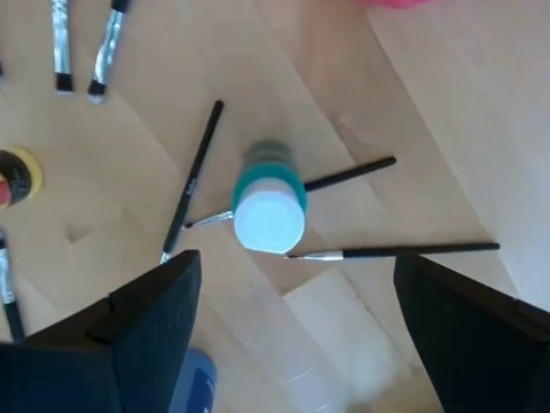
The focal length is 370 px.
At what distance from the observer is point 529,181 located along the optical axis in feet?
0.792

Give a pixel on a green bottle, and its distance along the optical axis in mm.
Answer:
(268, 211), 141 mm

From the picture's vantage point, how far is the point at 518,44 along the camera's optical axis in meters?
0.214

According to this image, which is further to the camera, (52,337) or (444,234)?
(444,234)

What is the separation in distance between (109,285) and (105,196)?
0.067 meters

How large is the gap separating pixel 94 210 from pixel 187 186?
0.067m

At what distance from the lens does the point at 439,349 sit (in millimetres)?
85

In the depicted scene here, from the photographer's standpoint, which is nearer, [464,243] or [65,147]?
[65,147]

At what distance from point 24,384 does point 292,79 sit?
206mm

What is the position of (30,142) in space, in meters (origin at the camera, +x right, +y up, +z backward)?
(-0.155, 0.040, -0.229)

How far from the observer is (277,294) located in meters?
0.267

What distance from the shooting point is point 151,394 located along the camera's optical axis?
0.074 meters

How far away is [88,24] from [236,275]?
0.180 m

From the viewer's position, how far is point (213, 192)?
24.1 cm

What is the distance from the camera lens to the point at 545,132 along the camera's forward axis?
231mm

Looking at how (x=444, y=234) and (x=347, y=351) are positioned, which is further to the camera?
(x=347, y=351)

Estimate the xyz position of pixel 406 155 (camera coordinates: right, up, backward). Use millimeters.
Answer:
(82, 32, -235)

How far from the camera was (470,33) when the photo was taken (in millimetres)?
212
